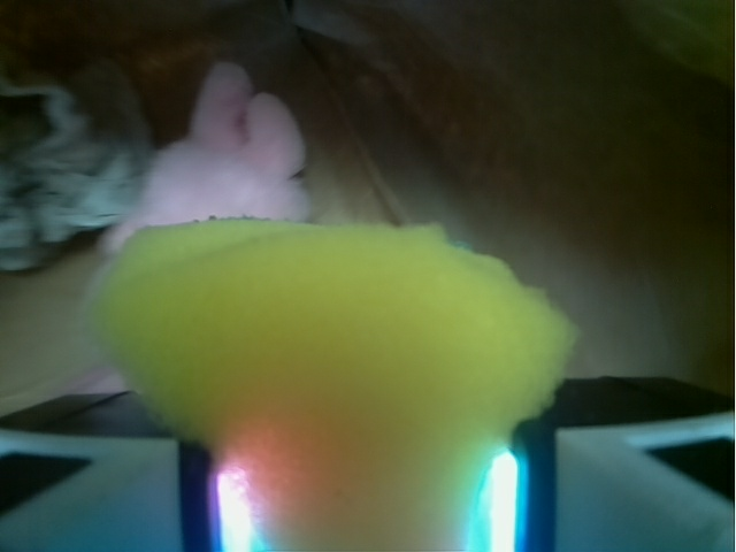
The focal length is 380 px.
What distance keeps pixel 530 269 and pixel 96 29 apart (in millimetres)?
145

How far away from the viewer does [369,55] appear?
0.114 meters

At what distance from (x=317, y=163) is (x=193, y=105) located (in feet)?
0.151

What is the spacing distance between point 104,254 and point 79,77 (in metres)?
0.053

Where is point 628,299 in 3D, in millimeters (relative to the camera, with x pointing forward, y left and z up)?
(98, -75, -5)

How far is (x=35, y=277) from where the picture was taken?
0.112 meters

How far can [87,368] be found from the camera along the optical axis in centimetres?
10.8

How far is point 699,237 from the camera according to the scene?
0.075 m

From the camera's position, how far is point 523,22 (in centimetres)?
7.2

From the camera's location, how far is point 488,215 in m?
0.117

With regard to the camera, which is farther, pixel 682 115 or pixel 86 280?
pixel 86 280

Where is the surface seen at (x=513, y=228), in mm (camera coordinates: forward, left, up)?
(114, -50, 16)

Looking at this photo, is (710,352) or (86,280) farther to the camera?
(86,280)

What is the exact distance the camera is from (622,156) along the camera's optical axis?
0.079 meters

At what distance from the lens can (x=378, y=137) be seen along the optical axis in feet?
0.396

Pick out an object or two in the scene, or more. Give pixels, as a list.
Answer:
- green sponge (335,334)

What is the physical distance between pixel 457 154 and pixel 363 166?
0.029 metres

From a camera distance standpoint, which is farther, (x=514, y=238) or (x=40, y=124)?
(x=514, y=238)
